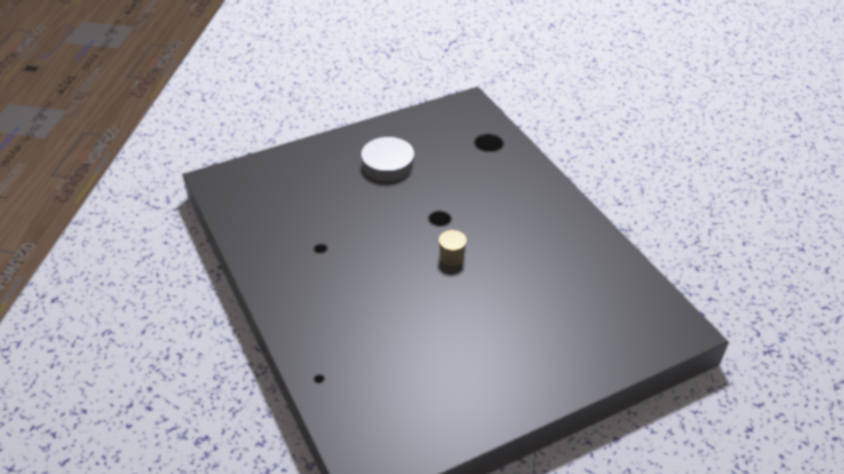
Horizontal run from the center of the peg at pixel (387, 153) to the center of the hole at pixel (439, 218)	4.2 centimeters
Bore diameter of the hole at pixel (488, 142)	1.4 centimeters
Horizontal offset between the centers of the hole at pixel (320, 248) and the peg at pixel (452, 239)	5.3 centimeters
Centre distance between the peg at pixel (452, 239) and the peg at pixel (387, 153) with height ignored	6.4 centimeters
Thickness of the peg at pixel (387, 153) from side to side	2.3 centimeters
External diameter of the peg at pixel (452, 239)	1.0 centimeters
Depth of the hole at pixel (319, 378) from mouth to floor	0.5 centimeters
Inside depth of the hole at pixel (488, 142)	0.9 centimeters
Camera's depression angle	44 degrees
